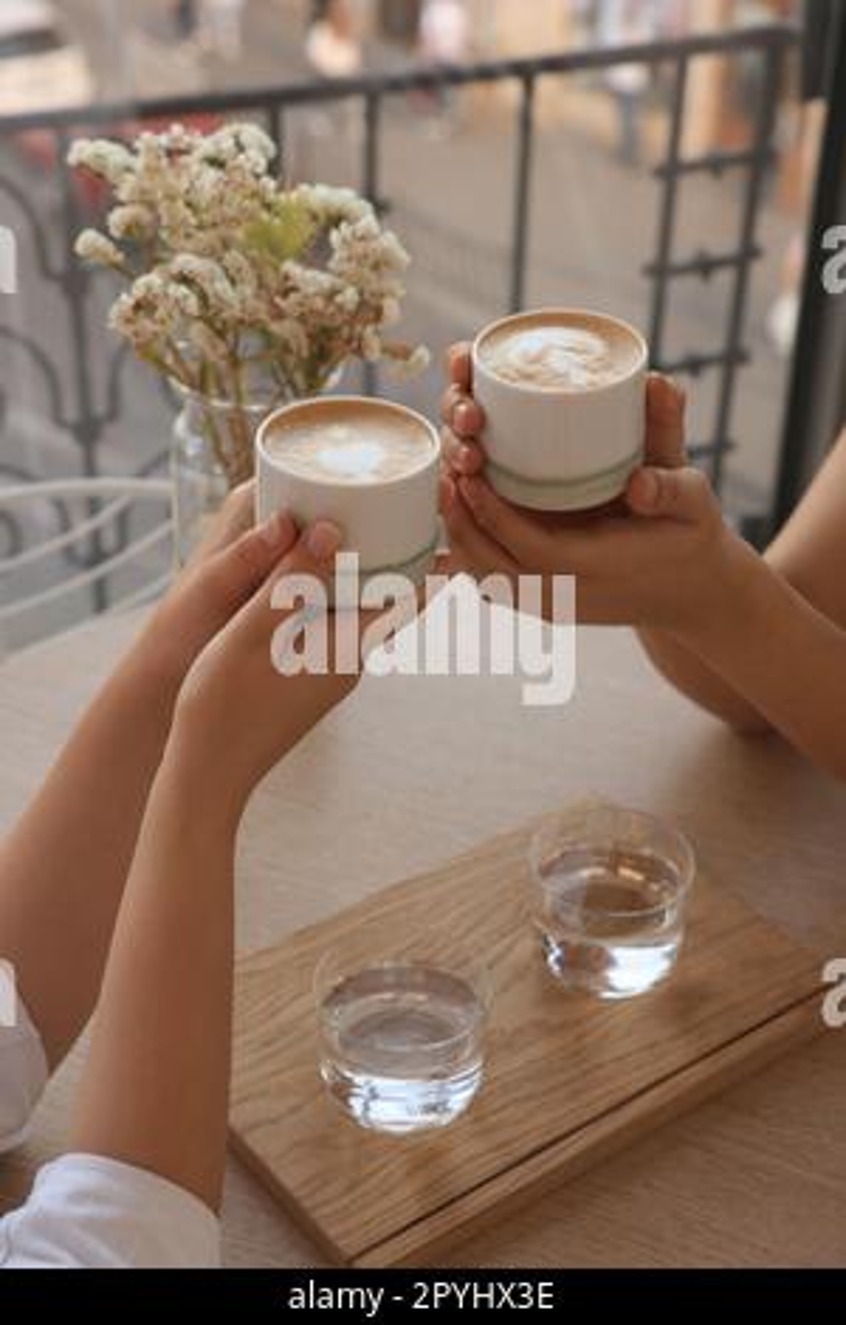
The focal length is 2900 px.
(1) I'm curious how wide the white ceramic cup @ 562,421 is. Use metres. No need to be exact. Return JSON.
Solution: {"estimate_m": 0.1}
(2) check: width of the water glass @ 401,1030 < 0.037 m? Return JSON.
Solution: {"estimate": false}
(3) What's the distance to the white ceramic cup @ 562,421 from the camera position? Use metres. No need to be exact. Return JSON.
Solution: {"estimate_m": 1.3}
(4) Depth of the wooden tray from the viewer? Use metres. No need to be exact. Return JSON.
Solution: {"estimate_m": 1.3}
